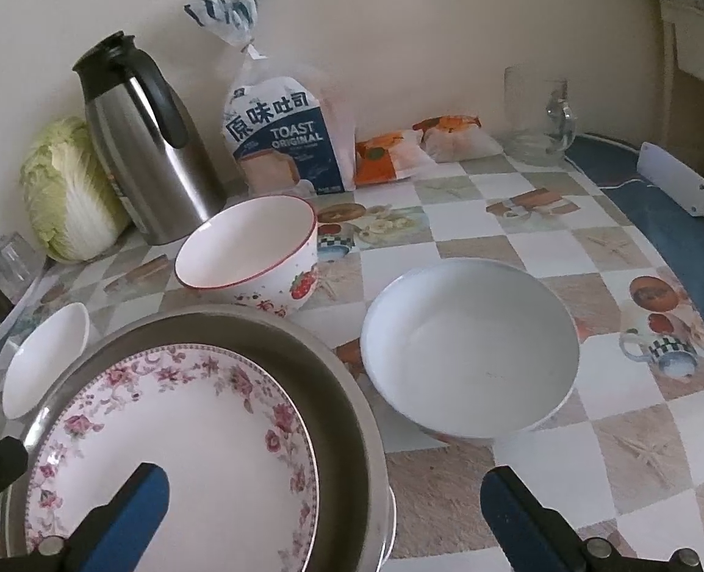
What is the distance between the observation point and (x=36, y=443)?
0.524ft

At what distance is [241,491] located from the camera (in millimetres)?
162

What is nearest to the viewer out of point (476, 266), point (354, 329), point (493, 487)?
point (493, 487)

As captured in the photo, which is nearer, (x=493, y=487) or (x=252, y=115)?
(x=493, y=487)

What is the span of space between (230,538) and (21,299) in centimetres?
55.5

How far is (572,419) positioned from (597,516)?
0.061 m

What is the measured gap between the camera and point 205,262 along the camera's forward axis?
0.293 meters

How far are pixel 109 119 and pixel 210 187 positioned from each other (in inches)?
6.33

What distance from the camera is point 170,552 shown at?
14.1 centimetres

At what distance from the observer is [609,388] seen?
0.638 feet

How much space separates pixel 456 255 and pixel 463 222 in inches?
2.03

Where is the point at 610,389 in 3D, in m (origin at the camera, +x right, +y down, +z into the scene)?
(0.169, 0.057, 0.193)

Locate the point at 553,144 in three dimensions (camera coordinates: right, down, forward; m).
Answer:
(0.250, -0.187, 0.396)

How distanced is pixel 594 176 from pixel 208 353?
1.521 feet

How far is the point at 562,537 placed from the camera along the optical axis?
6.0cm

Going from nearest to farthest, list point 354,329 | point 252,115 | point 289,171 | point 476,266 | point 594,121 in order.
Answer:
point 476,266
point 354,329
point 252,115
point 289,171
point 594,121

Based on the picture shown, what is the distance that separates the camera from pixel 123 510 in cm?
6.7

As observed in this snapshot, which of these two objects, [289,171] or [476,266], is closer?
[476,266]

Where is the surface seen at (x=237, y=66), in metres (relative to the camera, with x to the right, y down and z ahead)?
(-0.140, -0.299, 0.419)

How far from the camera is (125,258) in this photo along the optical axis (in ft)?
1.440

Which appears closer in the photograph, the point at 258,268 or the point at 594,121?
the point at 258,268

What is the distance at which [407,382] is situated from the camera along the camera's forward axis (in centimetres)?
19.6

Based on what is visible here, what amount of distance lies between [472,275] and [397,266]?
9.8cm
